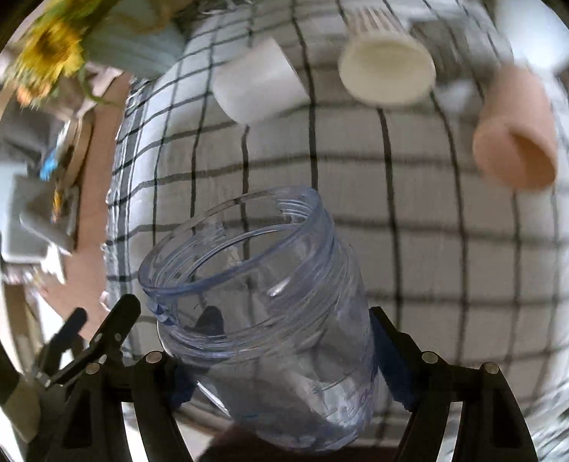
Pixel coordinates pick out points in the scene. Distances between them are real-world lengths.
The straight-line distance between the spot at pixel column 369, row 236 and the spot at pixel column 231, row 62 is 18 cm.
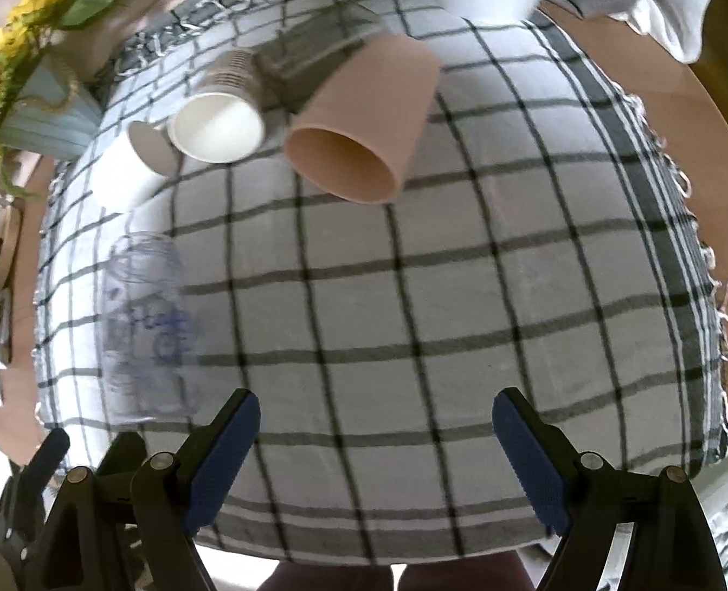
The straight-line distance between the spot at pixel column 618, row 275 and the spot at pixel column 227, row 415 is 23 cm.
